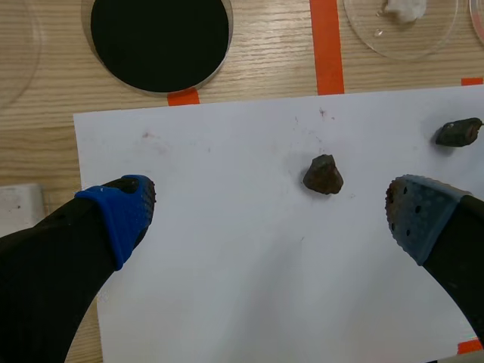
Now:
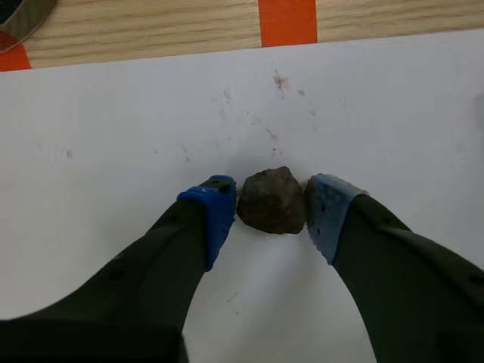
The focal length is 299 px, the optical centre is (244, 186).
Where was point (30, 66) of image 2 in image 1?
[199, 102]
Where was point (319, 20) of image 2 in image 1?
[345, 85]
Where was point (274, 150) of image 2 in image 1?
[320, 148]
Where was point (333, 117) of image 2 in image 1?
[353, 132]
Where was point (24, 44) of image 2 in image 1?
[197, 90]
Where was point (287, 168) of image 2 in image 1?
[332, 155]
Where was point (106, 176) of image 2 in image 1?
[232, 162]
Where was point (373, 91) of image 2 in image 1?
[372, 119]
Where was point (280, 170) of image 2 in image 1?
[330, 155]
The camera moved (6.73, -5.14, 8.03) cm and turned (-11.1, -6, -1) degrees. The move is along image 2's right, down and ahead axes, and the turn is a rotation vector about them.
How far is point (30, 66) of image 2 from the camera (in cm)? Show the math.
Match in image 1: (199, 102)
Lens distortion: small
Corrected for the turn = (199, 102) rotated by (11.1, 6, 1) degrees = (231, 36)
Shift in x = 231 - 30 = 201 px
Pixels from centre = 231 - 244 = -13 px
Depth = (focal length * move right - pixels from centre * move ahead) / shift = (299 * 6.73 - (-13) * 8.03) / 201 = (2012.27 - (-104.39)) / 201 = 2116.66 / 201 = 10.5 cm
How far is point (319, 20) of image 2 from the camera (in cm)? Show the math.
Match in image 1: (345, 85)
Lens distortion: small
Corrected for the turn = (345, 85) rotated by (11.1, 6, 1) degrees = (395, 11)
Shift in x = 395 - 319 = 76 px
Pixels from centre = 395 - 244 = 151 px
Depth = (focal length * move right - pixels from centre * move ahead) / shift = (299 * 6.73 - 151 * 8.03) / 76 = (2012.27 - 1212.53) / 76 = 799.74 / 76 = 10.5 cm
